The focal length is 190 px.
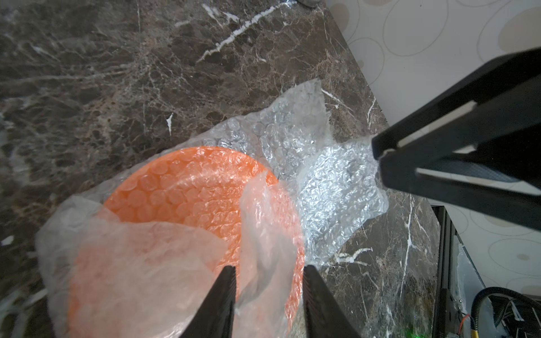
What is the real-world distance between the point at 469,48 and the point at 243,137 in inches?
18.24

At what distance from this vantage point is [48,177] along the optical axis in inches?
4.18

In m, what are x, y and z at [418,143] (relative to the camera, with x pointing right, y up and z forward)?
(0.069, 0.011, 0.087)

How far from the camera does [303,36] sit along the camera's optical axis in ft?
0.997

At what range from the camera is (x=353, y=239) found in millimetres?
247

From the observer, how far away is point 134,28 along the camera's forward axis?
0.154m

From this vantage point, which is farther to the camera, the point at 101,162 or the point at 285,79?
the point at 285,79

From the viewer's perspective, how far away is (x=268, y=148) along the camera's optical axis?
0.662 feet

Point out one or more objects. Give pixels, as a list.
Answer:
- clear bubble wrap sheet (330,181)

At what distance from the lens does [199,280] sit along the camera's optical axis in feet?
0.382

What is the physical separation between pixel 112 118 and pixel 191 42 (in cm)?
10.2

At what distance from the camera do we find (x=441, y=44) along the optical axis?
368 mm

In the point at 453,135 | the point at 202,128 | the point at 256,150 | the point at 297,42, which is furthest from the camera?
the point at 297,42

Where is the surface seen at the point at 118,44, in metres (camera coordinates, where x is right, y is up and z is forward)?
(-0.114, 0.089, 0.144)

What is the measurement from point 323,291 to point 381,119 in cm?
41.6

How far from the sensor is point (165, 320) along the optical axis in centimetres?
10.1

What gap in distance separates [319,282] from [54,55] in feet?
0.653

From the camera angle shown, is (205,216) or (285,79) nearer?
(205,216)
